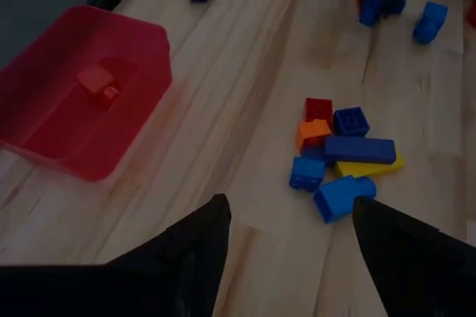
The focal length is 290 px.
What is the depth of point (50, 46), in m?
0.319
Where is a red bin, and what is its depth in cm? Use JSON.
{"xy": [75, 93], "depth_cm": 35.1}
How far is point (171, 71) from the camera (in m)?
0.381
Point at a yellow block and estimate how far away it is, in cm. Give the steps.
Position in the image: (354, 168)
Opposite edges: (335, 171), (404, 162)
Size in the image = √((404 - 335)² + (171 - 162)²) = 70 px
Real size ≈ 8.1 cm
Depth = focal length × real size / size in the image = 290 × 8.1 / 70 = 33.6 cm
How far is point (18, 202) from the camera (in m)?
0.288
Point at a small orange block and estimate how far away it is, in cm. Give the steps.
Position in the image: (314, 130)
Opposite edges: (297, 137), (329, 128)
Size in the image = √((329 - 297)² + (137 - 128)²) = 33 px
Real size ≈ 3.7 cm
Depth = focal length × real size / size in the image = 290 × 3.7 / 33 = 32.5 cm
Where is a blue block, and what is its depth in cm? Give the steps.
Position in the image: (351, 149)
Opposite edges: (324, 147), (394, 151)
Size in the image = √((394 - 324)² + (151 - 147)²) = 70 px
Real size ≈ 7.7 cm
Depth = focal length × real size / size in the image = 290 × 7.7 / 70 = 31.9 cm
